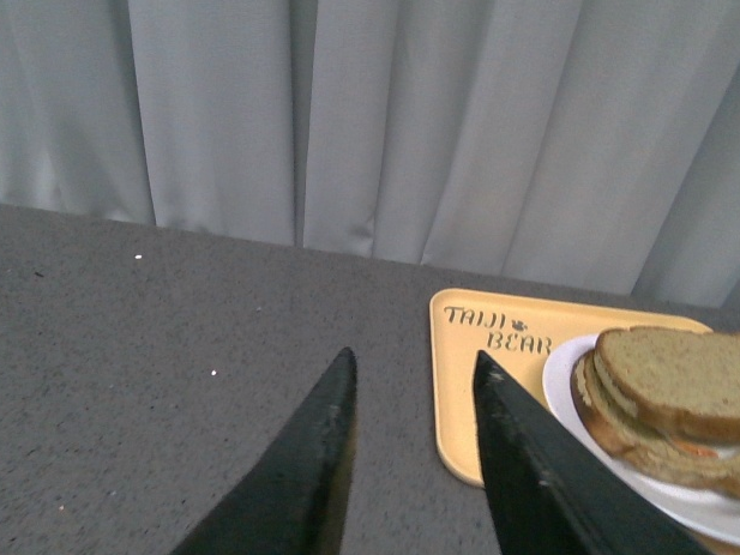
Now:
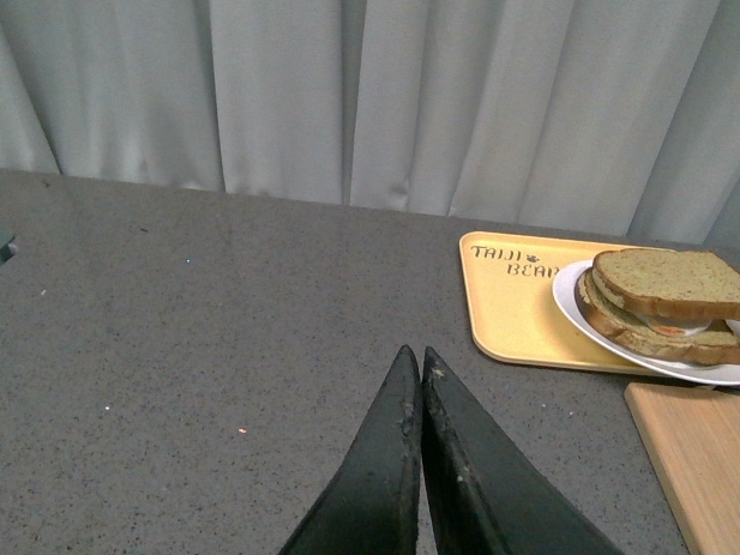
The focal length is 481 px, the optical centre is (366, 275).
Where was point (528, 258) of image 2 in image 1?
[514, 325]
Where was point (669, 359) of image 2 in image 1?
[696, 487]
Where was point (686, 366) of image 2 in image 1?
[719, 498]
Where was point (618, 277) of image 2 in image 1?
[629, 372]
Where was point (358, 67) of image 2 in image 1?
[311, 84]
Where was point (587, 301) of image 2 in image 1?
[587, 402]
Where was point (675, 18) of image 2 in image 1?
[704, 40]
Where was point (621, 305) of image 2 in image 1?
[634, 413]
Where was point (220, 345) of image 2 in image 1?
[92, 452]
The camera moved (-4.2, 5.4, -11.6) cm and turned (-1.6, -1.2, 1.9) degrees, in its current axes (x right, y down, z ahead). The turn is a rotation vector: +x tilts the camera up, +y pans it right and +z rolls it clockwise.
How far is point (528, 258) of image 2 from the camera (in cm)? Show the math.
Match in image 1: (514, 325)
Lens distortion: small
Without the rotation = (514, 325) rotated by (1.6, 1.2, -1.9) degrees = (526, 307)
Disparity in y = 307 - 258 = 49 px
Pixels from centre = 307 - 275 = 32 px
Depth = (focal length × move down - pixels from centre × move ahead) / disparity = (481 × 5.4 - 32 × (-11.6)) / 49 = (2597.4 - (-371.2)) / 49 = 2968.6 / 49 = 60.6 cm
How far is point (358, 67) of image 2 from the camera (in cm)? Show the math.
Match in image 1: (311, 84)
Lens distortion: small
Without the rotation = (311, 84) rotated by (1.6, 1.2, -1.9) degrees = (314, 71)
Disparity in x = 314 - 358 = -44 px
Pixels from centre = 314 - 366 = -52 px
Depth = (focal length × move right - pixels from centre × move ahead) / disparity = (481 × (-4.2) - (-52) × (-11.6)) / (-44) = (-2020.2 - 603.2) / (-44) = -2623.4 / (-44) = 59.6 cm
